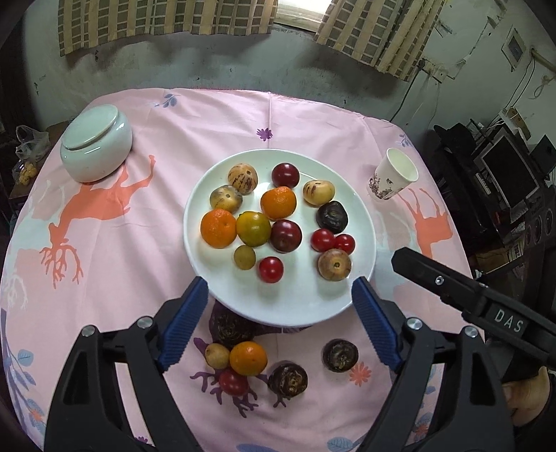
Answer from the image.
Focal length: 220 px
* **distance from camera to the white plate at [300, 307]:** 245 millimeters
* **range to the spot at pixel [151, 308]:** 211 millimeters
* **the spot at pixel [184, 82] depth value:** 750 millimeters
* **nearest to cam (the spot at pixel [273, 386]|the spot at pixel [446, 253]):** The spot at pixel [273, 386]
